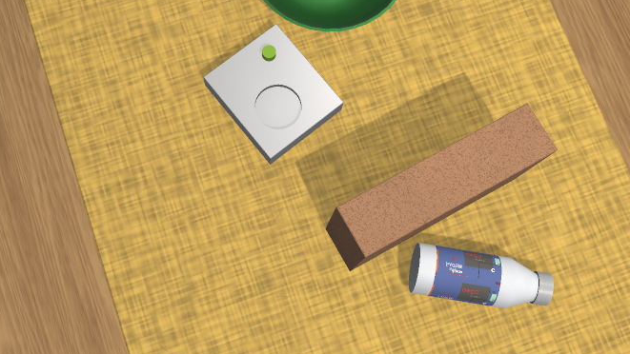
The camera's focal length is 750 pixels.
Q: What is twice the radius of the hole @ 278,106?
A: 1.8 inches
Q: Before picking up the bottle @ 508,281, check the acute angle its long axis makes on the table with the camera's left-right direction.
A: 9 deg
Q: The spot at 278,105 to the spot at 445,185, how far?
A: 7.6 inches
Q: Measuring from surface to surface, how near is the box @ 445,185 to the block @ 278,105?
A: 3.2 inches
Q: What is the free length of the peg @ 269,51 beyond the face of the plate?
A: 0.3 inches
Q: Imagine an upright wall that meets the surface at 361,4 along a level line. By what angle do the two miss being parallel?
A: 61 deg
